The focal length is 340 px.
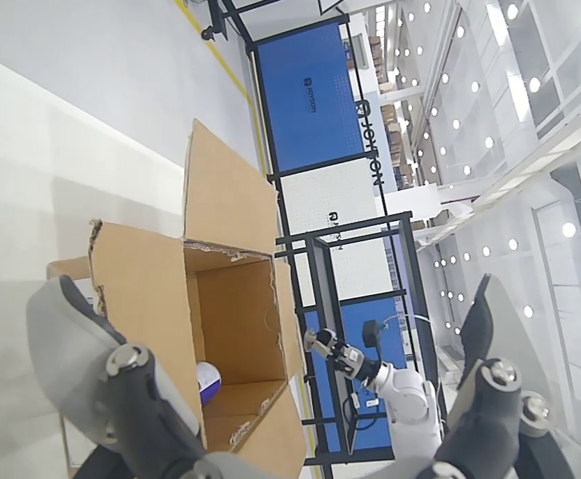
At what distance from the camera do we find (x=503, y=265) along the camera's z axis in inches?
206.39

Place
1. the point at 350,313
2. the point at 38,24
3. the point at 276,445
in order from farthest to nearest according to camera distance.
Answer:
the point at 350,313, the point at 38,24, the point at 276,445

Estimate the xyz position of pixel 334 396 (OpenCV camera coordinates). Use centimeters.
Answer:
(14.8, 53.0, 108.2)

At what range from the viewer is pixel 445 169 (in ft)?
18.430

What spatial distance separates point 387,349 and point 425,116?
4389 millimetres

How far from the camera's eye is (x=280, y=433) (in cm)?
47.3

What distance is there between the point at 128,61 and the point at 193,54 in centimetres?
84.6

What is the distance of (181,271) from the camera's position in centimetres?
31.6

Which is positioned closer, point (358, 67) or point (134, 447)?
point (134, 447)

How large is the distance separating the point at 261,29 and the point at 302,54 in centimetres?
49.1

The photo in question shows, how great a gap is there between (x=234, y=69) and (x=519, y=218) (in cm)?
452.3

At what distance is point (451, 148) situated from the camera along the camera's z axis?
5.589 m

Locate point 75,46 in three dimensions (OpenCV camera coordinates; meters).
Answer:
(-0.839, -0.754, 1.371)

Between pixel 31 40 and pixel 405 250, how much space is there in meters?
1.451

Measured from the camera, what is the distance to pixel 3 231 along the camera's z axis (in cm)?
32.7

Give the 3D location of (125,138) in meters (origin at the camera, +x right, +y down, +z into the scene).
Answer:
(-0.251, -0.154, 0.537)

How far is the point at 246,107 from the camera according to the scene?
3351mm

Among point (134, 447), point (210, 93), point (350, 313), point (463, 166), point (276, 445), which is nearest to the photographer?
point (134, 447)

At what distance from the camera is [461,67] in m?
5.096

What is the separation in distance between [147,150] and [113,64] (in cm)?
130.8

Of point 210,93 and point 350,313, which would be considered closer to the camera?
point 210,93

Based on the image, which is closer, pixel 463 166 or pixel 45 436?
pixel 45 436

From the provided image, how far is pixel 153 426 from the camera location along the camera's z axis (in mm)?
74
